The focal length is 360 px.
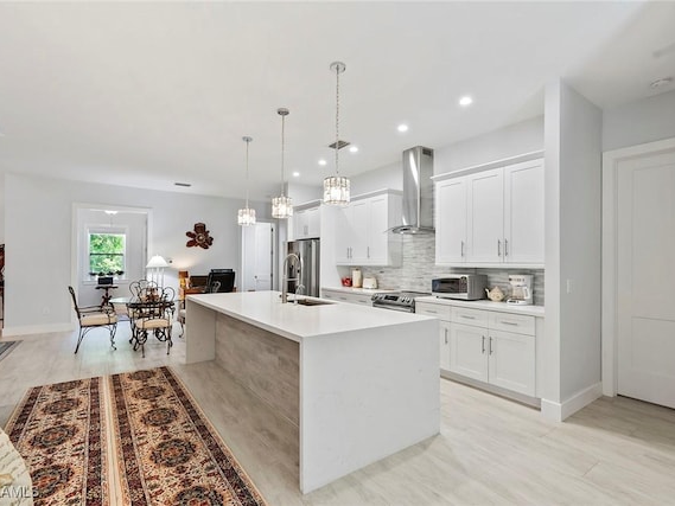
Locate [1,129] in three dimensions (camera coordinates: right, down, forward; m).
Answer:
(-3.83, -1.41, 4.06)

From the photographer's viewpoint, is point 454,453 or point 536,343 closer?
point 454,453

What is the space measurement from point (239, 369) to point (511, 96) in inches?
148

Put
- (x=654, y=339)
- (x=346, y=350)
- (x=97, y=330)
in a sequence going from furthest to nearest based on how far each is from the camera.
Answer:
(x=97, y=330) → (x=654, y=339) → (x=346, y=350)

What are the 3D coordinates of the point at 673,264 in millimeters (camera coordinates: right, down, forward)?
(2946, 104, 3139)

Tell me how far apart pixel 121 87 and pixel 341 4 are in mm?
2087

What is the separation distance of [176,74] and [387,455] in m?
3.21

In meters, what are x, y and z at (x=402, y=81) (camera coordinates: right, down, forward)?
(0.53, -1.41, 2.93)

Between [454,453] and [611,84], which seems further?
[611,84]

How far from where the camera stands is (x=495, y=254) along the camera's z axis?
3685 mm

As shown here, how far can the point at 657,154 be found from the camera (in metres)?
3.19

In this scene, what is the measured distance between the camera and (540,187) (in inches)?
130

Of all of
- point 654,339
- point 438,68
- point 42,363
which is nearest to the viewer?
point 438,68

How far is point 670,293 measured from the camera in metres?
3.16

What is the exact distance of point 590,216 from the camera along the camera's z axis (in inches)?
131

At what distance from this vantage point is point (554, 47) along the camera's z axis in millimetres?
2513

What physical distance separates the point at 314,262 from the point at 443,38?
13.5 ft

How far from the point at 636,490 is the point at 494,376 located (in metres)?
1.42

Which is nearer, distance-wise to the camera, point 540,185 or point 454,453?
point 454,453

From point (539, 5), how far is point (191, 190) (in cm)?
683

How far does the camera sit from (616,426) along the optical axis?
281 centimetres

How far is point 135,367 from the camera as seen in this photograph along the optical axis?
428 centimetres

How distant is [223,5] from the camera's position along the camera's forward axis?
2078mm
